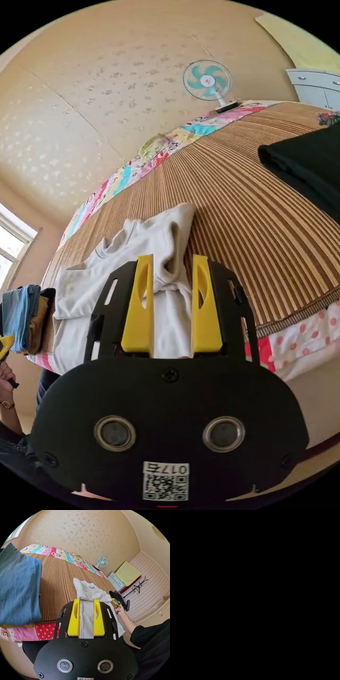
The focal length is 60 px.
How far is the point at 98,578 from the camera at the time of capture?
1.135 metres

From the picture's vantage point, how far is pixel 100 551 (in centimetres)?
153.8

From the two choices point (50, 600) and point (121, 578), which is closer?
point (50, 600)

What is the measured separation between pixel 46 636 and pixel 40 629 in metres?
0.044

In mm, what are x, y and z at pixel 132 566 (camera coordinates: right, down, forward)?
(2062, -1349, 1781)

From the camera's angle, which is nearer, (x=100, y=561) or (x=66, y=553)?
(x=66, y=553)

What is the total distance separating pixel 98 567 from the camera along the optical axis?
1784 millimetres

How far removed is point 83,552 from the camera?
1.434 meters

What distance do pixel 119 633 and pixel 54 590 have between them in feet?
2.154

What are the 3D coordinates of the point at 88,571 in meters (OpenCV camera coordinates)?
(0.059, -0.452, 1.051)

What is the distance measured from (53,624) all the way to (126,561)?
336.6 centimetres

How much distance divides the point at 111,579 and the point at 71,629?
2739mm

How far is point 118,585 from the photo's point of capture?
213.6 centimetres

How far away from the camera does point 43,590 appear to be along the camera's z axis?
1.008 ft

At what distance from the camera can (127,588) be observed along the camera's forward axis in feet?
7.014

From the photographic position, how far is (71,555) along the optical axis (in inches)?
50.94

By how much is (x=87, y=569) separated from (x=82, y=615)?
1.041 meters

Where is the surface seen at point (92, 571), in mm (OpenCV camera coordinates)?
(182, -576, 1294)

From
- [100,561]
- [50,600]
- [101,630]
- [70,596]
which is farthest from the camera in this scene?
[100,561]

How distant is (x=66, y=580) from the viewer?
0.505 m

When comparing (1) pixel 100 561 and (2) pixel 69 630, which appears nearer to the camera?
(2) pixel 69 630

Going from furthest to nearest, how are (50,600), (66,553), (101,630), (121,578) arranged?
1. (121,578)
2. (66,553)
3. (50,600)
4. (101,630)

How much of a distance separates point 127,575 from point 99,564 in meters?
1.403
